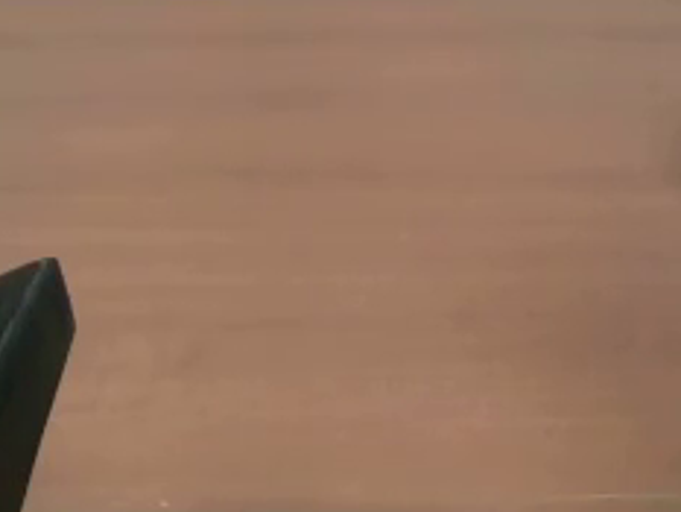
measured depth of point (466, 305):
45.4 cm.
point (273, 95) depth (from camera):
64.0 cm.
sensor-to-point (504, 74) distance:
66.3 cm.
